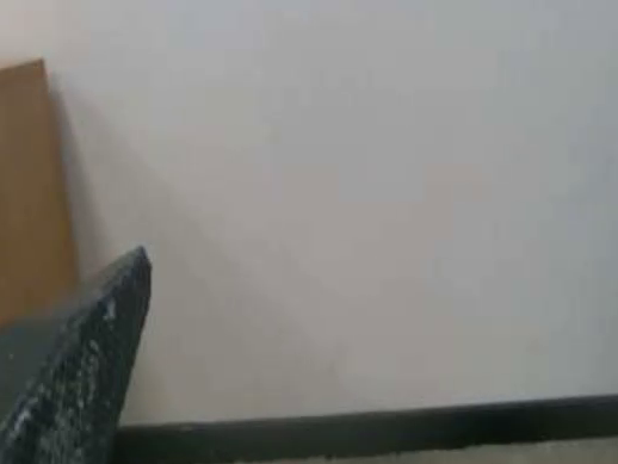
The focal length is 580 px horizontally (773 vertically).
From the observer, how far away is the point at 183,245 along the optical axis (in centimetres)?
78.8

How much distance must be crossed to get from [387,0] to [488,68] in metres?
0.144

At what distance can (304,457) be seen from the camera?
0.847 meters

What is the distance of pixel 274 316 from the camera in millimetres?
808

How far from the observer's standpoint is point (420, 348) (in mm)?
816

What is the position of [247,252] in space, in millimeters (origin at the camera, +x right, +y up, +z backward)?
(-82, -21, -788)

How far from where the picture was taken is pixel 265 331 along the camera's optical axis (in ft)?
2.671

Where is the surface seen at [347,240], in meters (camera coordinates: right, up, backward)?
(0.053, -0.009, -0.782)

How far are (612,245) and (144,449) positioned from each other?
0.696 m

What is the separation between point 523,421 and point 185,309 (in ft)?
1.659

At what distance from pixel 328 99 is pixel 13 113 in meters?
0.364

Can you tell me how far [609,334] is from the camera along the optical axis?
80.5 centimetres

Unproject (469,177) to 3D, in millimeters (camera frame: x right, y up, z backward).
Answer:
(213, 54, -759)

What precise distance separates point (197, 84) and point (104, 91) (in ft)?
0.387

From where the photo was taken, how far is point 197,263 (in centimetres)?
79.3

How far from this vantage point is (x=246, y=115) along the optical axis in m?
0.747

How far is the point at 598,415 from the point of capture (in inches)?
32.91

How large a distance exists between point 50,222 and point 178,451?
0.988ft
